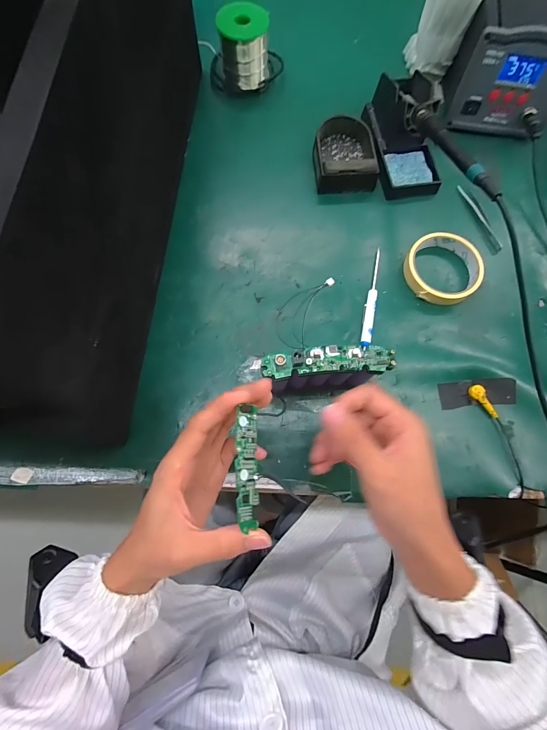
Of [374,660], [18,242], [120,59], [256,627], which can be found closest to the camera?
[18,242]

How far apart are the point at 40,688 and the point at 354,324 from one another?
0.417 meters

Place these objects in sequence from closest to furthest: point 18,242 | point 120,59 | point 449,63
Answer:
point 18,242 → point 120,59 → point 449,63

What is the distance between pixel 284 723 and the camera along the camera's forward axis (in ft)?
0.899

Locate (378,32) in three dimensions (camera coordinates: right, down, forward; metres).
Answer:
(0.174, -0.553, 0.563)

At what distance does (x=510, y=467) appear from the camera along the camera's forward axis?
1.167ft

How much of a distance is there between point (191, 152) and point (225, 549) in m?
0.494

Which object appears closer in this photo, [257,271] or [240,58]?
[257,271]

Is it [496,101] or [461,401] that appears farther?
[496,101]

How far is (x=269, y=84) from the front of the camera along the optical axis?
51.1 cm

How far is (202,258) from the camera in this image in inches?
16.50

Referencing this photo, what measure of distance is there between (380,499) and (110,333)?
0.246m

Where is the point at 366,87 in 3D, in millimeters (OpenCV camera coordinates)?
(137, -406, 496)

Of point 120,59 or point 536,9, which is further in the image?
point 536,9

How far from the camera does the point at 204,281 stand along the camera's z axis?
413mm

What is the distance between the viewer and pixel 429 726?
0.259 m

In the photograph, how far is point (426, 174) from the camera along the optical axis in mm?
451

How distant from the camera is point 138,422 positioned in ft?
1.180

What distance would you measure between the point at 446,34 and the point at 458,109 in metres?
0.093

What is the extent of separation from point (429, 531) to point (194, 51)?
25.16 inches

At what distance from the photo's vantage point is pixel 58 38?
19.4 cm

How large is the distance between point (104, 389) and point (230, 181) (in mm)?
329

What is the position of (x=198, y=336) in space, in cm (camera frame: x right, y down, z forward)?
(-8.8, -3.3, 39.4)
